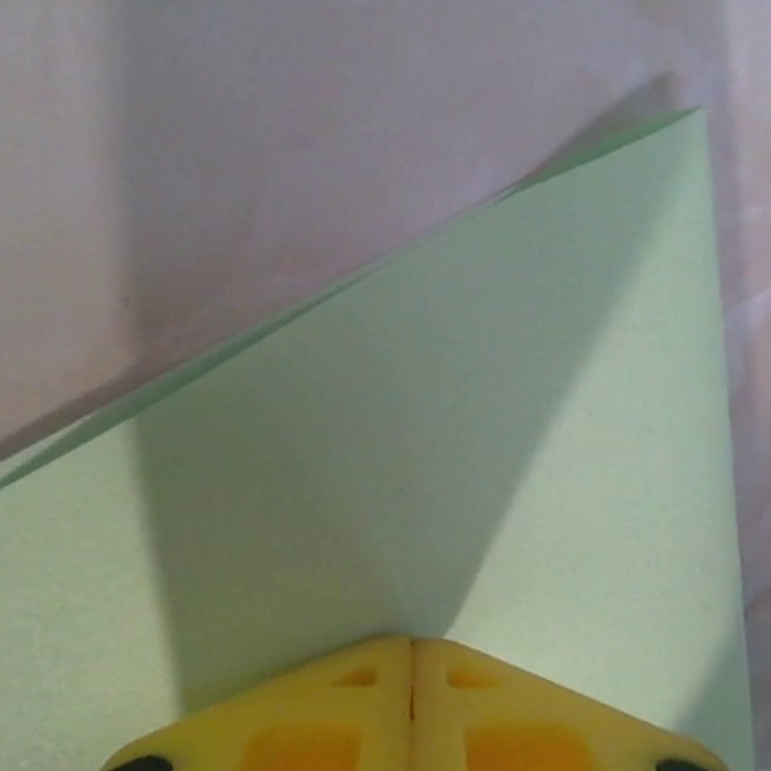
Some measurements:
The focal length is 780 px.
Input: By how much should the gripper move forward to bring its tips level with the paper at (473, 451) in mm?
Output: 5 mm
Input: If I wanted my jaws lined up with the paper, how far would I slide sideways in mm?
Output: right by 7 mm
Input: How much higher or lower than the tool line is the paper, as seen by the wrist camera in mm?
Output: up by 28 mm
